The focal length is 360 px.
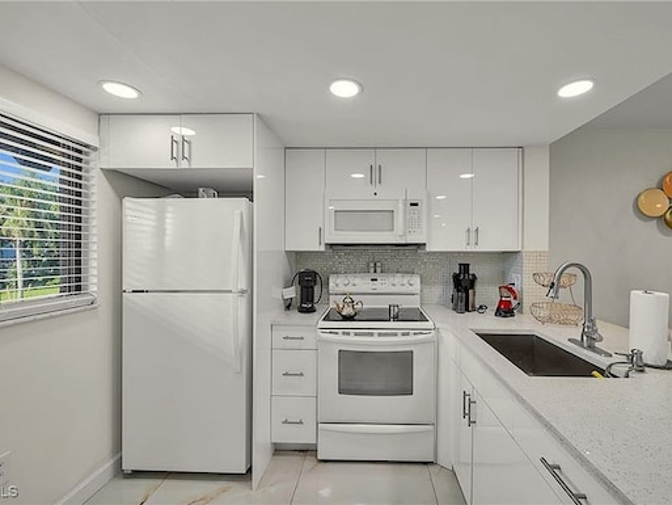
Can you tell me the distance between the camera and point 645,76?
1.53m

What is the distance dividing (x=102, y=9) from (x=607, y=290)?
147 inches

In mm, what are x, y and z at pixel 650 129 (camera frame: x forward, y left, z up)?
(2978, -2697, 1054)

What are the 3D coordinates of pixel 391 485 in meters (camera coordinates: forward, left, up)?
(2.11, -0.33, -1.36)

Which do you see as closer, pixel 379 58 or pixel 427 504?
pixel 379 58

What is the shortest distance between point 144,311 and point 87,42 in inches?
53.9

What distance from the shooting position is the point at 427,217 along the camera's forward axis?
2.71m

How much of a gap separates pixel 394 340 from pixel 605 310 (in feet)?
6.80

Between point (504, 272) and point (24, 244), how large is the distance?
122 inches

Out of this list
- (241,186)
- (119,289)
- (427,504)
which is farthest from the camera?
(241,186)

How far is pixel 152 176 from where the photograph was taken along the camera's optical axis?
241 centimetres

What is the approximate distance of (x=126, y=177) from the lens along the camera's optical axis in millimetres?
2392

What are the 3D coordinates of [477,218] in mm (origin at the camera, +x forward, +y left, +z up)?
(2699, -1075, 257)

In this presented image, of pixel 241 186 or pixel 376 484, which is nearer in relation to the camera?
pixel 376 484

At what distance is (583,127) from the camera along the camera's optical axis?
3019 millimetres

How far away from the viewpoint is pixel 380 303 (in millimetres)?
2904

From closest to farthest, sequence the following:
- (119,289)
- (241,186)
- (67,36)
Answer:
(67,36) < (119,289) < (241,186)

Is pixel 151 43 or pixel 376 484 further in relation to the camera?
pixel 376 484

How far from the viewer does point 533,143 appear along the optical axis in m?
2.57

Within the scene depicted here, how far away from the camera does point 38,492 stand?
1780 millimetres

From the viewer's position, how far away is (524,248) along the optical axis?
2651 mm

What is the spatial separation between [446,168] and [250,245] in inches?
60.9

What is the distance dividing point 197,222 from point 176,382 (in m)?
0.94
